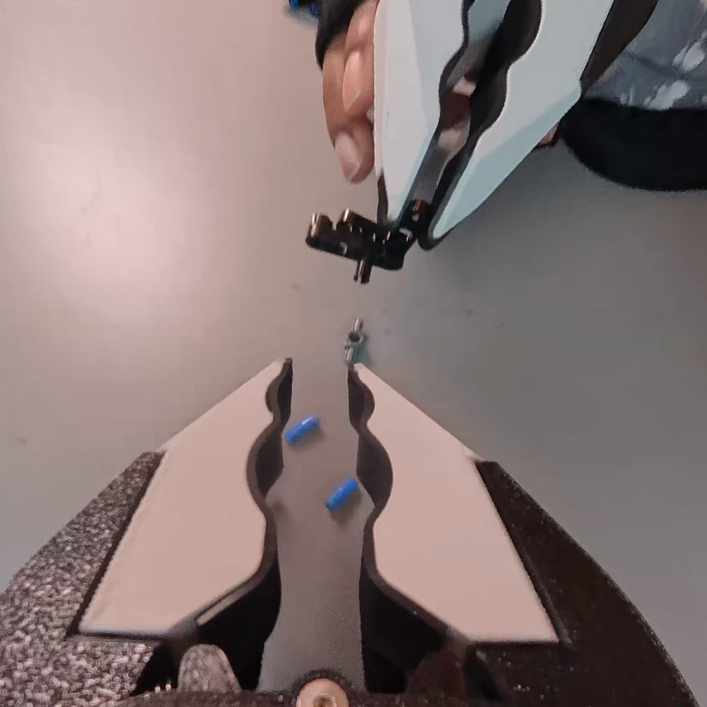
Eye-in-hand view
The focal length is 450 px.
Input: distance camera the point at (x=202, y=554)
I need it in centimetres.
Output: 6.8 cm
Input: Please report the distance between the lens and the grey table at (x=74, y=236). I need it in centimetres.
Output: 21.8 cm
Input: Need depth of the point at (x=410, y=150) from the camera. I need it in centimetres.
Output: 13.5 cm
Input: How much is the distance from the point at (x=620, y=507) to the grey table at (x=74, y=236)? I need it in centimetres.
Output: 27.5 cm
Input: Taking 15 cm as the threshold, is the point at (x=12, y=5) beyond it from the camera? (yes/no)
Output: yes
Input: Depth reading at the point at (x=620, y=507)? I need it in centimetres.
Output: 19.1 cm
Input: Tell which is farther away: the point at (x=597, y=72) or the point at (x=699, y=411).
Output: the point at (x=699, y=411)
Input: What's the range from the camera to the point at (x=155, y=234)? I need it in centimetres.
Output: 22.6 cm
